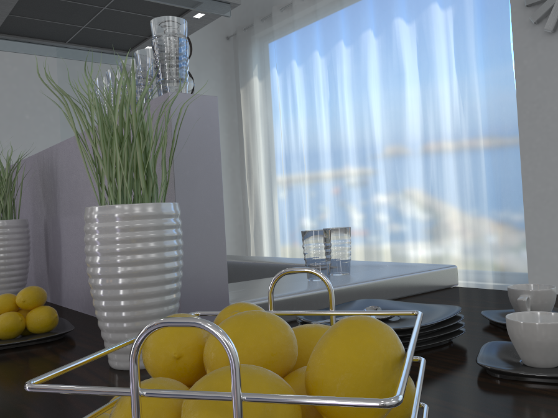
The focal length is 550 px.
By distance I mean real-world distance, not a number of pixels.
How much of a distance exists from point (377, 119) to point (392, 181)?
0.52 m

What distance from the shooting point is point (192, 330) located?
1.19 feet

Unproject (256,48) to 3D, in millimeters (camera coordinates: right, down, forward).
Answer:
(-231, -1655, 5677)

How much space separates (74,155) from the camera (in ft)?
4.56

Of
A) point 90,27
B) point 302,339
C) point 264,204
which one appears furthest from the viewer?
point 264,204

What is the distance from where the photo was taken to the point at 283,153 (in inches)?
212

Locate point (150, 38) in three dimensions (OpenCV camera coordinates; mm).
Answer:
(-672, -893, 2885)

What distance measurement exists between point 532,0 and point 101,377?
134 inches

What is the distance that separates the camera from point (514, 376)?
668mm

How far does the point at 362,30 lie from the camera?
459 centimetres

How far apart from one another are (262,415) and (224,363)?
0.23 ft

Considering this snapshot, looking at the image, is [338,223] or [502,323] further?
[338,223]

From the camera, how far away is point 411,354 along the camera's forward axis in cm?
29

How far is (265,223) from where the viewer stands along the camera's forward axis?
5773mm

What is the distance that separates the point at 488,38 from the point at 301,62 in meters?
1.91

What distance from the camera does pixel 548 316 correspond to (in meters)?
0.74

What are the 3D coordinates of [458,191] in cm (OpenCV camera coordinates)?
(125, -12, 386)

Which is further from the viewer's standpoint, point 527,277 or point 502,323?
point 527,277

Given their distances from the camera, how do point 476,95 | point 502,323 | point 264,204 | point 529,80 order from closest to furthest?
point 502,323, point 529,80, point 476,95, point 264,204

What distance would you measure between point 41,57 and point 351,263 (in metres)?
3.39

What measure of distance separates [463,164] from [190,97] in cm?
320

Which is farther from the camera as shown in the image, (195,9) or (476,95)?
(476,95)

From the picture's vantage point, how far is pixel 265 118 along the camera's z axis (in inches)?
222
